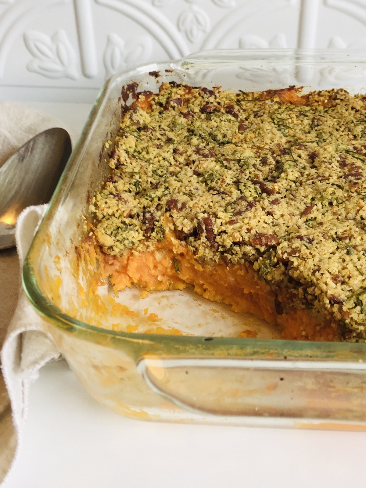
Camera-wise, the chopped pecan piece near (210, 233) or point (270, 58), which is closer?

chopped pecan piece near (210, 233)

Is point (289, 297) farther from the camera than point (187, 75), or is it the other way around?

point (187, 75)

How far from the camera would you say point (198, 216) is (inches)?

11.7

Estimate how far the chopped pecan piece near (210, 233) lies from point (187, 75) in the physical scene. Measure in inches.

4.1

